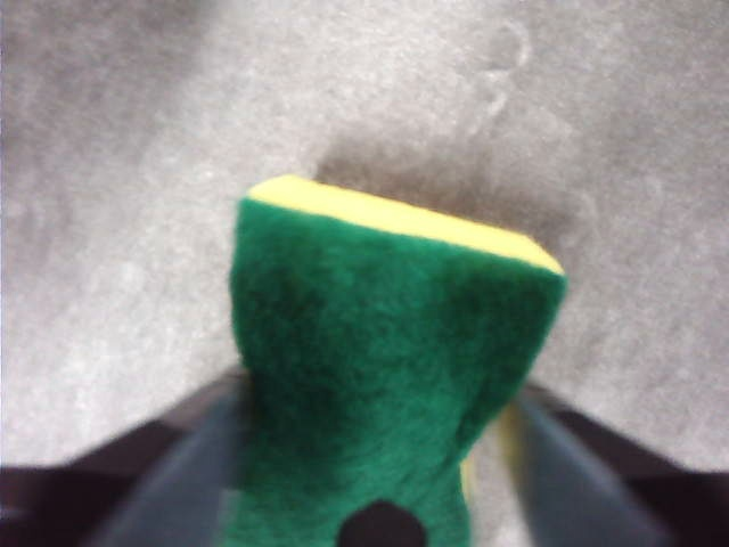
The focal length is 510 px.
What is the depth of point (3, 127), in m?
0.15
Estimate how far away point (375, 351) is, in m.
0.11
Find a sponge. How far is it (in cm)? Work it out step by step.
Position in the image: (393, 319)
Opposite edges: (244, 360), (527, 368)
Apparent span = √((527 − 244)² + (368 − 360)²) = 283 px
Real span ≈ 6.2 cm
Distance = focal length × real span ÷ apparent span = 510 × 6.2 ÷ 283 = 11.2 cm
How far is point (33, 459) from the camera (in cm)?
15.9
